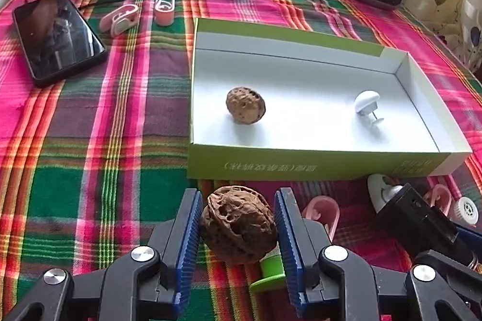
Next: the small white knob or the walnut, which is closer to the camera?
the walnut

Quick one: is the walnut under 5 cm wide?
yes

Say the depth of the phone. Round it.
24 cm

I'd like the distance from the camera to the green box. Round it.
18 cm

